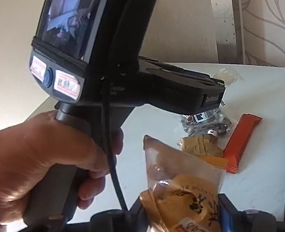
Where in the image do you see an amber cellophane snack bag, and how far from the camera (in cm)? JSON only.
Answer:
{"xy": [182, 198], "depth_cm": 11.4}

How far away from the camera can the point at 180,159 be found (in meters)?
0.14

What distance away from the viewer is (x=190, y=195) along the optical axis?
0.377 ft

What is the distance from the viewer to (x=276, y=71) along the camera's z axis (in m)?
0.49

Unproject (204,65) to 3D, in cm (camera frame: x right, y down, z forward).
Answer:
(13.5, -11.3, 57.8)

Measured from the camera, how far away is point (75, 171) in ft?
0.60

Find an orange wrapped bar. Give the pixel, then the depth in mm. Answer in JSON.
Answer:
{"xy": [240, 142], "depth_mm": 354}

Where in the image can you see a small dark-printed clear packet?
(205, 124)

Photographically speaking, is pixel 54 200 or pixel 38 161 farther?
pixel 54 200

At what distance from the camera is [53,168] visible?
0.18 m

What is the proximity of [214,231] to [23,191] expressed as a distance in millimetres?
128

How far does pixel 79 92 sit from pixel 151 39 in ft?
1.98

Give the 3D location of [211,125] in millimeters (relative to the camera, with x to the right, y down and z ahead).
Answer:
(102, 14, 390)

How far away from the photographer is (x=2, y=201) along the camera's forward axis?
0.16m

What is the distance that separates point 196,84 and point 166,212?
0.09 meters

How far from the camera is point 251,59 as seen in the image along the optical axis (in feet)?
2.13

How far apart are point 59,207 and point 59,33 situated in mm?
121

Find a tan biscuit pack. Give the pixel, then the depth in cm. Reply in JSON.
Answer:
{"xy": [202, 146], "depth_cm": 33.8}

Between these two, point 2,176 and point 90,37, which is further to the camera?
point 2,176

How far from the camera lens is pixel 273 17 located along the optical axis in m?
0.55

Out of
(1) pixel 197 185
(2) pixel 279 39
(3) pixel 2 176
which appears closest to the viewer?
(1) pixel 197 185
